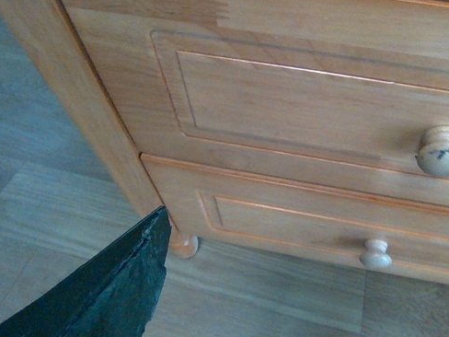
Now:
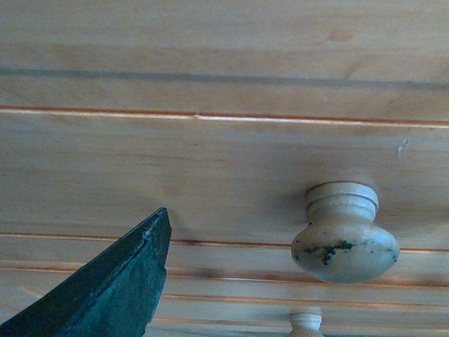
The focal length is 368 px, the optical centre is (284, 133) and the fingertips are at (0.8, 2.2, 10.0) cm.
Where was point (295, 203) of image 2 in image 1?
[416, 137]
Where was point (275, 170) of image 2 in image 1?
[416, 115]
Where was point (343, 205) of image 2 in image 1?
[446, 136]
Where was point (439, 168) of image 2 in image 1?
out of view
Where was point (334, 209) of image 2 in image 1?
[441, 137]
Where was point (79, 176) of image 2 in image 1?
[313, 108]
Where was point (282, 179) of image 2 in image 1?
[417, 121]
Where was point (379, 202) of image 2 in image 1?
out of view
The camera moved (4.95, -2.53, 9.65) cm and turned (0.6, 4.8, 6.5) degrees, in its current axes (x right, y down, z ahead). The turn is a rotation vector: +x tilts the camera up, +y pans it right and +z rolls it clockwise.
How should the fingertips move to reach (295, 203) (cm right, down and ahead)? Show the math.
Same point in image 1: (416, 137)
Lens distortion: small
Corrected for the turn = (416, 137) rotated by (-0.6, -4.8, -6.5) degrees = (382, 128)
Disparity in x = 382 - 295 = 87 px
Pixels from centre = 382 - 284 = 98 px
Depth = (focal length * move right - pixels from centre * move ahead) / disparity = (368 * 4.95 - 98 * 9.65) / 87 = (1821.6 - 945.7) / 87 = 875.9 / 87 = 10.1 cm
Right of the camera = (x - centre x) * depth / focal length = (295 - 284) * 10.1 / 368 = 0.3 cm
Down from the camera = (y - centre y) * depth / focal length = (203 - 133) * 10.1 / 368 = 1.9 cm
From the fingertips = (right, down, depth) - fingertips = (0.3, 1.9, 10.1) - (0.8, 2.2, 10.0) = (-0.5, -0.3, 0.1) cm
If I closed now, would that point be between the fingertips? yes
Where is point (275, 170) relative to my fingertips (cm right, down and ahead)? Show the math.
Same point in image 1: (416, 115)
Lens distortion: small
Corrected for the turn = (416, 115) rotated by (-0.6, -4.8, -6.5) degrees = (380, 107)
Disparity in x = 380 - 275 = 105 px
Pixels from centre = 380 - 284 = 96 px
Depth = (focal length * move right - pixels from centre * move ahead) / disparity = (368 * 4.95 - 96 * 9.65) / 105 = (1821.6 - 926.4) / 105 = 895.2 / 105 = 8.5 cm
Right of the camera = (x - centre x) * depth / focal length = (275 - 284) * 8.5 / 368 = -0.2 cm
Down from the camera = (y - centre y) * depth / focal length = (170 - 133) * 8.5 / 368 = 0.9 cm
From the fingertips = (right, down, depth) - fingertips = (-0.2, 0.9, 8.5) - (0.8, 2.2, 10.0) = (-1.0, -1.3, -1.5) cm
If I closed now, would that point be between the fingertips? no
